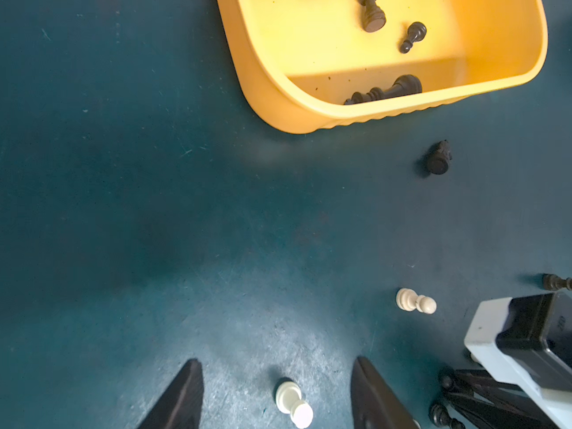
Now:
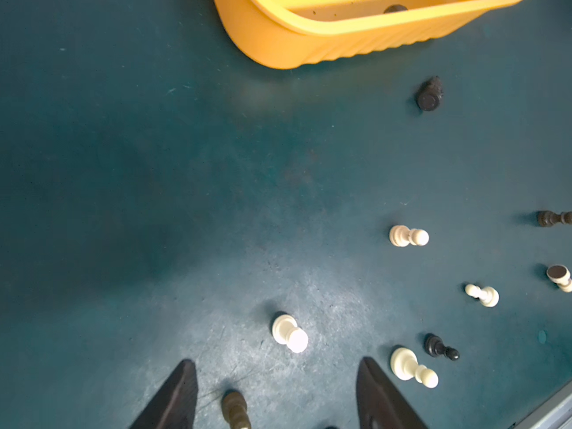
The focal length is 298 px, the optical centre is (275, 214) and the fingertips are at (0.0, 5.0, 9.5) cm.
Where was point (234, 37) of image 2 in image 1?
[252, 103]
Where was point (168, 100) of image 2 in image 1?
[185, 161]
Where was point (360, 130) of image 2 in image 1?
[370, 191]
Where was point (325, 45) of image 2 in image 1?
[339, 119]
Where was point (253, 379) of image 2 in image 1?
out of view
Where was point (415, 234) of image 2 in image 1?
[422, 302]
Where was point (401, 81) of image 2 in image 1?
[410, 144]
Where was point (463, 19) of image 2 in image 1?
[471, 96]
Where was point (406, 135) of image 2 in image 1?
[414, 197]
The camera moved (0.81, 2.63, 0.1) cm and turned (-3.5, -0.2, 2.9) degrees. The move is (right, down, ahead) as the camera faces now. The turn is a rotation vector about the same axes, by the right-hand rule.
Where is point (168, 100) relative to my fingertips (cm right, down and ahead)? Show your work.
Same point in image 1: (185, 161)
Lens distortion: small, but non-square pixels can throw off triangulation
Depth ≈ 18.4 cm
Right of the camera ≈ -6.6 cm
Down from the camera ≈ -6.6 cm
From the fingertips = (right, down, depth) − fingertips = (-6.6, -6.6, 18.4) − (0.0, 5.0, 9.5) = (-6.6, -11.6, 8.9) cm
If I closed now, would that point be between the fingertips? no
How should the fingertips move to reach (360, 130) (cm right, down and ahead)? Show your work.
Same point in image 1: (370, 191)
Lens distortion: small, but non-square pixels can throw off triangulation
Depth ≈ 22.9 cm
Right of the camera ≈ 6.6 cm
Down from the camera ≈ -6.1 cm
From the fingertips = (right, down, depth) − fingertips = (6.6, -6.1, 22.9) − (0.0, 5.0, 9.5) = (6.6, -11.1, 13.4) cm
If I closed now, would that point be between the fingertips? no
